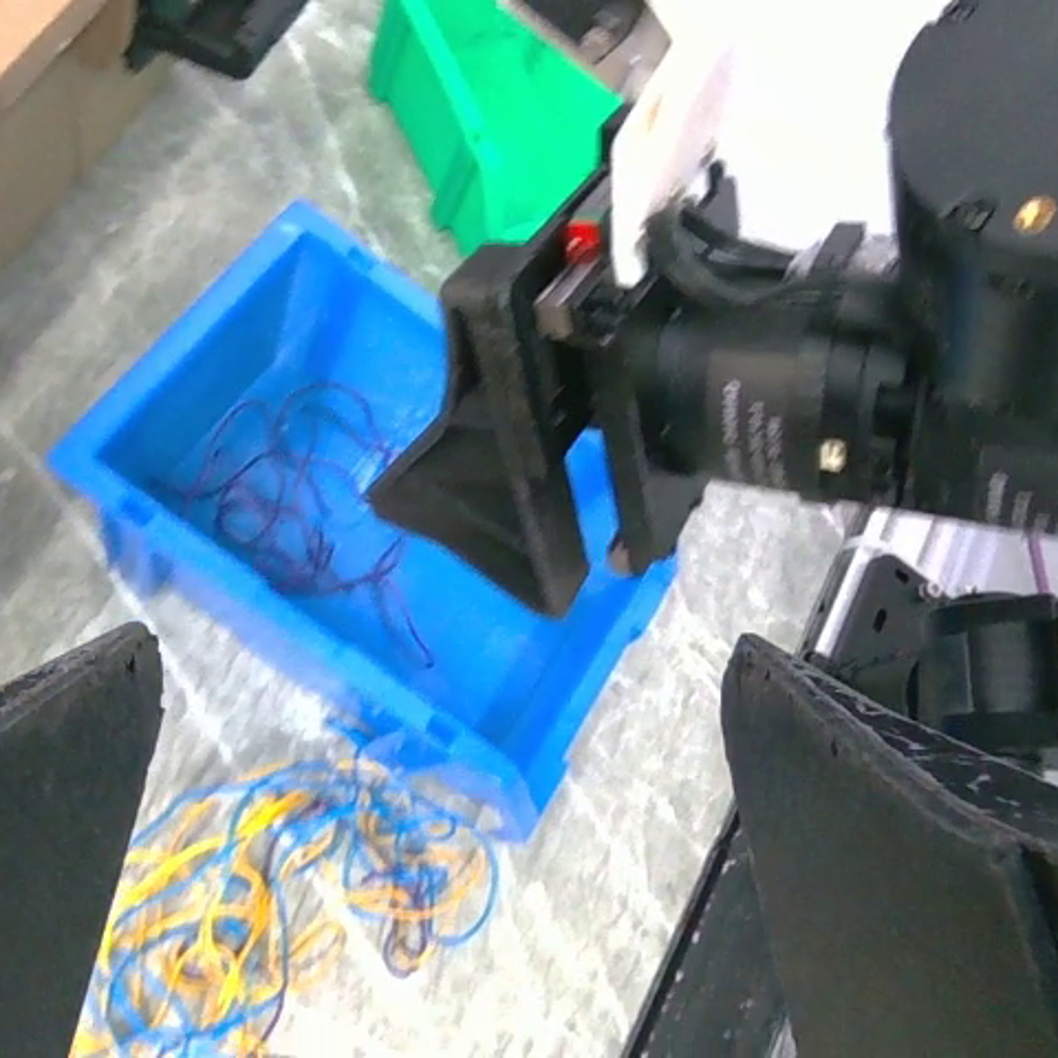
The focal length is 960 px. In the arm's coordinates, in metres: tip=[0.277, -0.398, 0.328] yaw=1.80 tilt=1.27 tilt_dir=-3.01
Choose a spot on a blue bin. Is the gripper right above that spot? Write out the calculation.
Blue bin: pixel (309, 320)
Spot straight below the gripper: (247, 808)
Gap right in the image ≈ 0.000 m
Gap up in the image ≈ 0.215 m
Image right, in the arm's axes = (cos(yaw), sin(yaw)) = (cos(1.80), sin(1.80)) = (-0.227, 0.974)
Image up, in the arm's axes = (-sin(yaw), cos(yaw)) = (-0.974, -0.227)
Move = gap right × image right + gap up × image up = 0.000 × (-0.227, 0.974) + 0.215 × (-0.974, -0.227) = (-0.209, -0.049) m
New position = tip + move = (0.277, -0.398) + (-0.209, -0.049) = (0.068, -0.447) m
Distance to move = √((-0.209)² + (-0.049)²) = 0.215 m
Lined up (within 0.02 m)? 0.215 ≥ 0.02, so no
